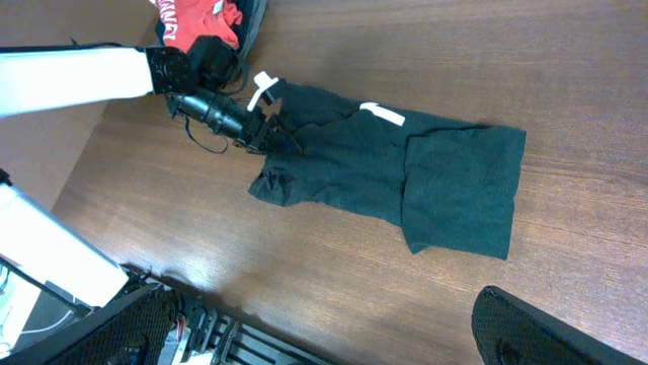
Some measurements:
Question: Tell me how much farther the gripper must advance to line up with the dark grey-green cloth garment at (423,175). Roughly is fine. Use a full sentence.
Answer: Looking down the gripper's axis, the fingertips are behind the dark grey-green cloth garment by 36 cm.

Question: How far do I need to slide sideways to line up with the dark grey-green cloth garment? Roughly is fine. Use a full sentence.
Answer: The side-to-side move that centers the gripper on the dark grey-green cloth garment is 14 cm right.

